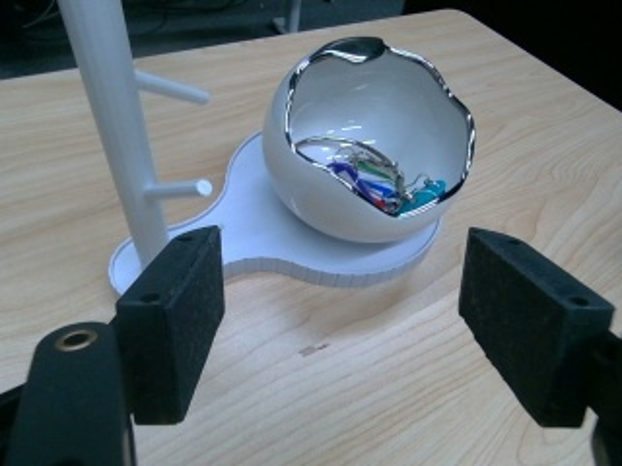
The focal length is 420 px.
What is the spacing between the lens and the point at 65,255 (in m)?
0.271

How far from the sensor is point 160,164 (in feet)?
1.101

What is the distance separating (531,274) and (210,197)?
10.69 inches

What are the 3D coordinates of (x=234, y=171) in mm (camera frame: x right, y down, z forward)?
(-59, -47, 322)

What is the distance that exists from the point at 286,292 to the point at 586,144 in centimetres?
36.2

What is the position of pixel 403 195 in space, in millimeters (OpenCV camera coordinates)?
(63, -26, 288)

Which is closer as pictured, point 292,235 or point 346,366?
point 346,366

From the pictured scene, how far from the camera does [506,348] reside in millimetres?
85

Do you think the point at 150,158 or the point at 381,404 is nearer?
the point at 150,158

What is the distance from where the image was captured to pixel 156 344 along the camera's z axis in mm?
70

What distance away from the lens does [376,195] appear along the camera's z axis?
29.0 centimetres

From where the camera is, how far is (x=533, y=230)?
346 mm

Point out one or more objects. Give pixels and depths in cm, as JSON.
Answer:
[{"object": "white pegged post", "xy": [115, 117], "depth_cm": 17.0}]

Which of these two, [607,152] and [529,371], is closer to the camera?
[529,371]

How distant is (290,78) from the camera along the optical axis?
245 millimetres

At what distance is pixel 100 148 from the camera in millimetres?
336

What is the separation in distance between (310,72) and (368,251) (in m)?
0.122

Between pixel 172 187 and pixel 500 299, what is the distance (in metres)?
0.146
